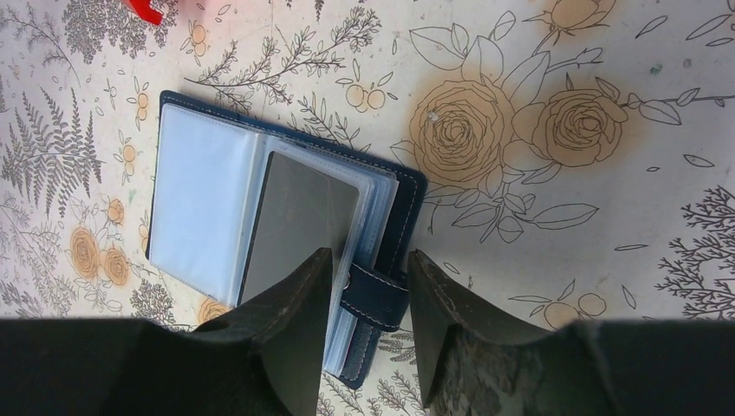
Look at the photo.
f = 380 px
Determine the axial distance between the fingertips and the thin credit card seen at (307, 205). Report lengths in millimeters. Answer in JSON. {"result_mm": 24}
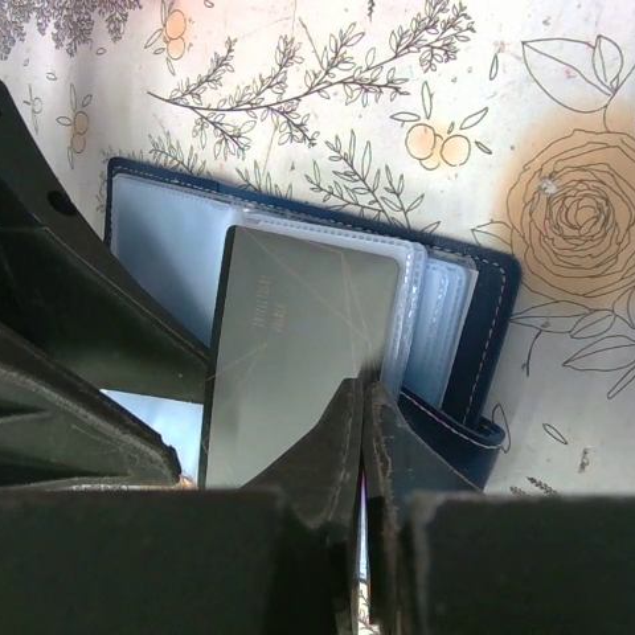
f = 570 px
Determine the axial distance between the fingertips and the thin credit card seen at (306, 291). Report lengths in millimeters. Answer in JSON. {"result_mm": 25}
